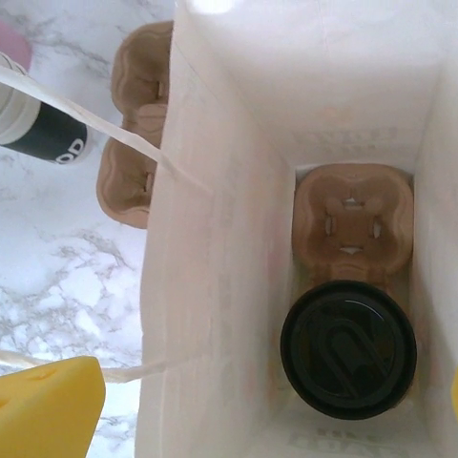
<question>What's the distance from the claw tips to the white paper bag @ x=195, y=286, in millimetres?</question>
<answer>80</answer>
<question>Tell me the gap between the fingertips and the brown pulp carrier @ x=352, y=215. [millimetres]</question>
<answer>299</answer>
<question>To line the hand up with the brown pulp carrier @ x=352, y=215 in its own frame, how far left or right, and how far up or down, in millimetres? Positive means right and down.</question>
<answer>[73, 70]</answer>
